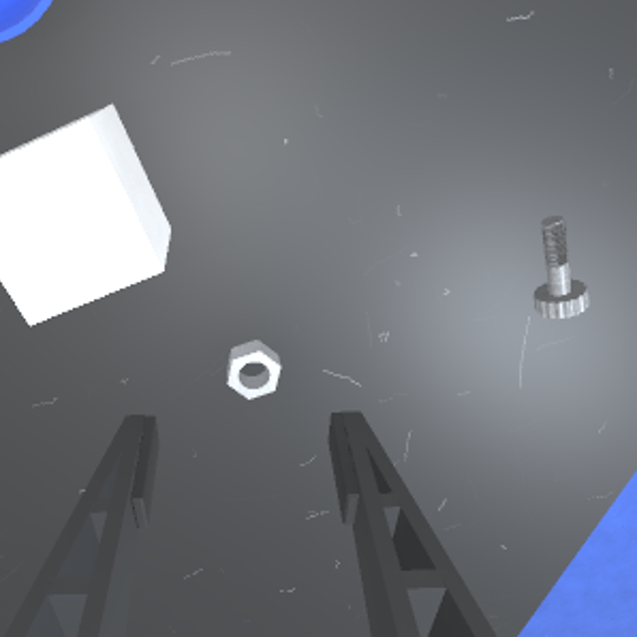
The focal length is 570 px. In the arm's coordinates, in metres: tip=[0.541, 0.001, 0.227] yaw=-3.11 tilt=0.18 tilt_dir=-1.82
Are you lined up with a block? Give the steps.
Block: at (65, 216)
Spot straight below the gripper: (223, 233)
Offset right in the image ≈ -0.059 m
Offset up in the image ≈ 0.025 m
Image right, in the arm's axes = (cos(yaw), sin(yaw)) = (cos(-3.11), sin(-3.11)) = (-1.000, -0.032)
Image up, in the arm's axes = (-sin(yaw), cos(yaw)) = (0.032, -1.000)
Move = offset right × image right + offset up × image up = -0.059 × (-1.000, -0.032) + 0.025 × (0.032, -1.000) = (0.060, -0.023) m
New position = tip + move = (0.541, 0.001) + (0.060, -0.023) = (0.601, -0.022) m
Distance to move = √(0.060² + (-0.023)²) = 0.064 m
Lined up (within 0.02 m)? 0.064 ≥ 0.02, so no
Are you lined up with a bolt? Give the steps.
Bolt: at (558, 285)
Spot straight below the gripper: (223, 233)
Offset right in the image ≈ 0.163 m
Offset up in the image ≈ -0.027 m
Image right, in the arm's axes = (cos(yaw), sin(yaw)) = (cos(-3.11), sin(-3.11)) = (-1.000, -0.032)
Image up, in the arm's axes = (-sin(yaw), cos(yaw)) = (0.032, -1.000)
Move = offset right × image right + offset up × image up = 0.163 × (-1.000, -0.032) + (-0.027) × (0.032, -1.000) = (-0.164, 0.022) m
New position = tip + move = (0.541, 0.001) + (-0.164, 0.022) = (0.377, 0.023) m
Distance to move = √((-0.164)² + 0.022²) = 0.165 m
Lined up (within 0.02 m)? 0.165 ≥ 0.02, so no
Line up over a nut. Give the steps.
Nut: at (259, 381)
Spot straight below the gripper: (223, 233)
Offset right in the image ≈ 0.016 m
Offset up in the image ≈ -0.080 m
Image right, in the arm's axes = (cos(yaw), sin(yaw)) = (cos(-3.11), sin(-3.11)) = (-1.000, -0.032)
Image up, in the arm's axes = (-sin(yaw), cos(yaw)) = (0.032, -1.000)
Move = offset right × image right + offset up × image up = 0.016 × (-1.000, -0.032) + (-0.080) × (0.032, -1.000) = (-0.019, 0.079) m
New position = tip + move = (0.541, 0.001) + (-0.019, 0.079) = (0.522, 0.080) m
Distance to move = √((-0.019)² + 0.079²) = 0.081 m
Already lined up (within 0.02 m)? 0.081 ≥ 0.02, so no
